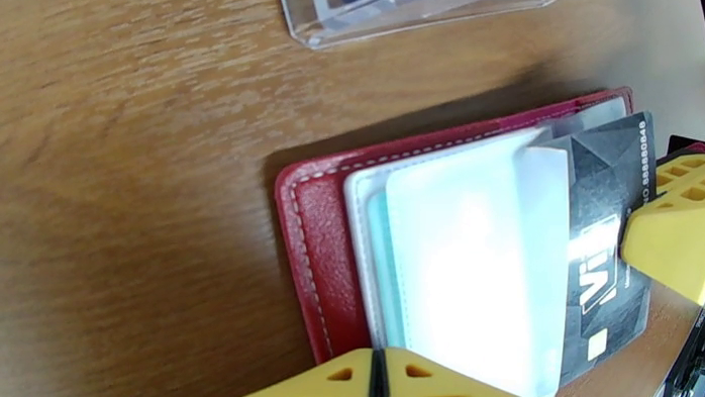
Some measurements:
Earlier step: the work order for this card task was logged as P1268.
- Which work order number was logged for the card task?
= The work order was logged as P1268.
- How long is a straight line from the fingertips to the card holder at pixel (303, 253) (centimeters)? Leave out the unit.
= 3.4
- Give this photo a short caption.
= Gripper handling a card at a wallet
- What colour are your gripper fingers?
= Yellow
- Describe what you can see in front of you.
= A red stitched card holder with clear plastic sleeves lies on a wooden surface, with a dark VIP card at its right side. Yellow gripper fingers reach in from the bottom and right edges. Part of a clear plastic item is visible at the top.
